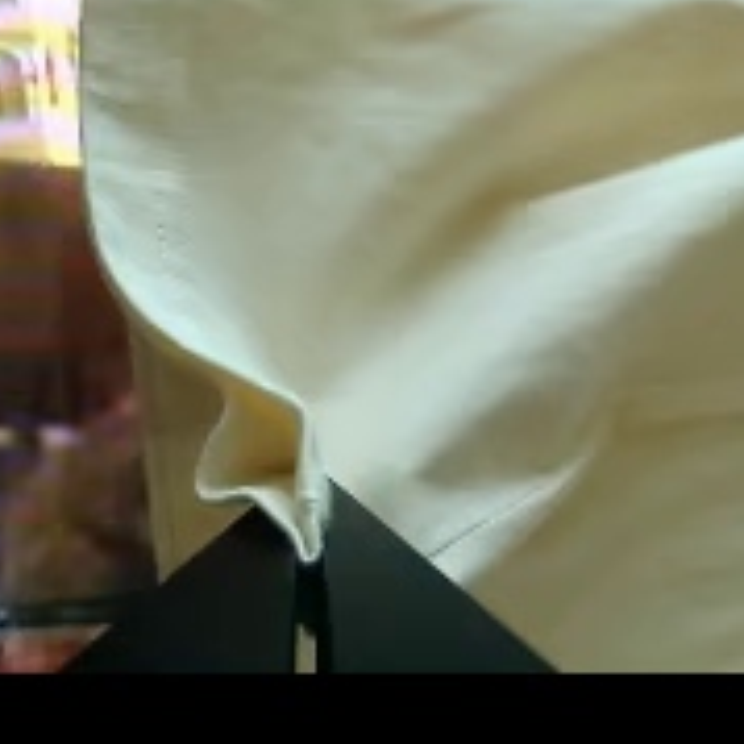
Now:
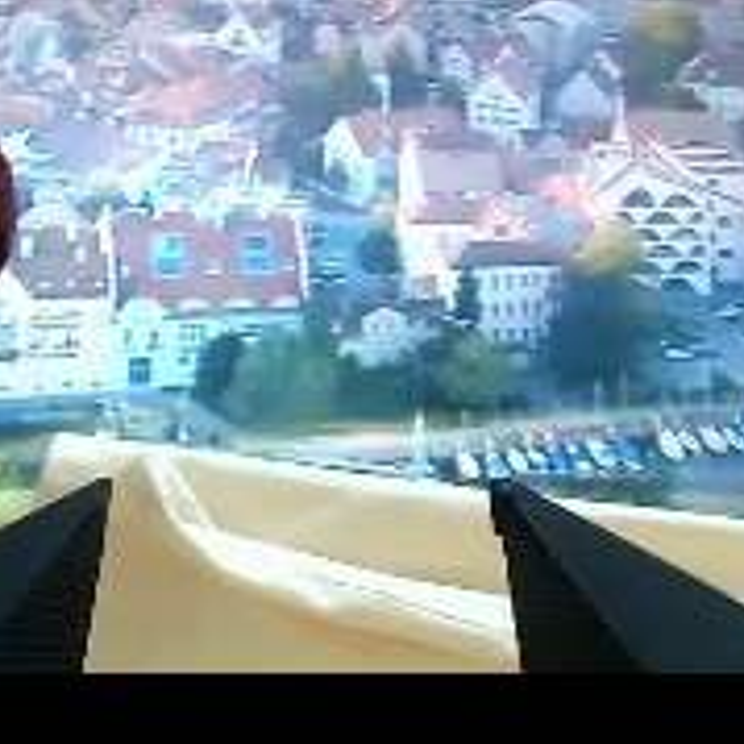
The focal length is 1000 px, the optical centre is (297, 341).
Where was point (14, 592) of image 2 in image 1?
on the gripper
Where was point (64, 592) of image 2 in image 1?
on the gripper
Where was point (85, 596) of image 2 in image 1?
on the gripper
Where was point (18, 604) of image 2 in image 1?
on the gripper
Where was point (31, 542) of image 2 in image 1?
on the gripper
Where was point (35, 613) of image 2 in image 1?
on the gripper
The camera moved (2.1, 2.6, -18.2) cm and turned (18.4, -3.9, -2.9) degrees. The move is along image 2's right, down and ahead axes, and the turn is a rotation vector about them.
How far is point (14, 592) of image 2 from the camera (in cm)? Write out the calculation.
In image 1: it moves with the camera, so can't triangulate
Depth by eye ≈ 10.4 cm
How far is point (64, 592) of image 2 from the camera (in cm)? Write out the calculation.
In image 1: it moves with the camera, so can't triangulate
Depth by eye ≈ 11.6 cm
